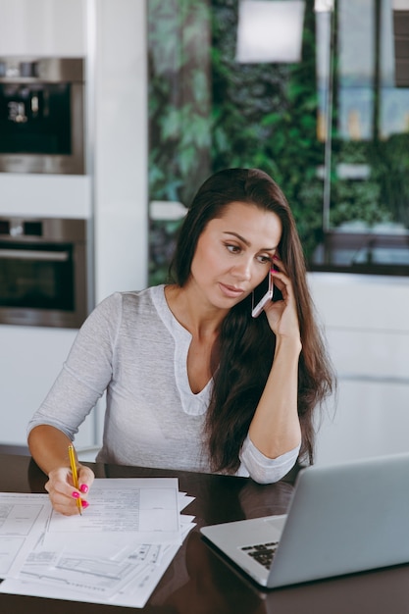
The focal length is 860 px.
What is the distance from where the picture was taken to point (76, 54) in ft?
10.4

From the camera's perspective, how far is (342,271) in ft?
10.5

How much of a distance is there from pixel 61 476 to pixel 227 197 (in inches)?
27.8

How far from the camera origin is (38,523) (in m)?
1.40

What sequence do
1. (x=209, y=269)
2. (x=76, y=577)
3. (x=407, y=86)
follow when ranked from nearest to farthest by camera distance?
1. (x=76, y=577)
2. (x=209, y=269)
3. (x=407, y=86)

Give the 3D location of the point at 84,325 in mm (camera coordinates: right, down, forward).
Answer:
(-260, 39, 1856)

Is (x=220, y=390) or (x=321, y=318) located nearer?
(x=220, y=390)

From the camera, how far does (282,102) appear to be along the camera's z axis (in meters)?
3.16

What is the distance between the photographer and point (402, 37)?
10.00 ft

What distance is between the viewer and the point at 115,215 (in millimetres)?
3301

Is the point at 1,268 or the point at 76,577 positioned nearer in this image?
the point at 76,577

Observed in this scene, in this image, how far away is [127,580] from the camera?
3.94 feet

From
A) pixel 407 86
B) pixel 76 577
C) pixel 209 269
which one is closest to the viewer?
pixel 76 577

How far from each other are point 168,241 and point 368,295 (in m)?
0.81

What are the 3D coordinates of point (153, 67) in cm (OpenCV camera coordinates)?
(-19, -91, 324)

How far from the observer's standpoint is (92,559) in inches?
49.7

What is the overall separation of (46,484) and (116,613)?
0.42 metres

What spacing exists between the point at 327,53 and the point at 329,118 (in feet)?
0.75

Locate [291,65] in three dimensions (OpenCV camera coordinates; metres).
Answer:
(0.32, -0.88, 3.13)

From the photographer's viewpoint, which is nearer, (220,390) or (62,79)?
(220,390)

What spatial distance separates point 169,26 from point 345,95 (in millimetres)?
708

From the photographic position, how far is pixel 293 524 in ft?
3.78

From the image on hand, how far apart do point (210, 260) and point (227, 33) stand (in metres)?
1.64
